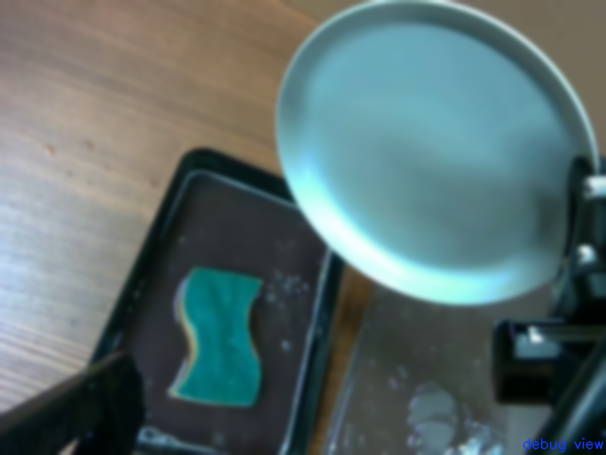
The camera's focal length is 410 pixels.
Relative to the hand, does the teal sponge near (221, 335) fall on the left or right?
left
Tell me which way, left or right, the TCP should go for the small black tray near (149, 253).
left
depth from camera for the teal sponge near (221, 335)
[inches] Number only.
14.3
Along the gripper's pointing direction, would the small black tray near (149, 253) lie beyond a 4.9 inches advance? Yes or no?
Yes.
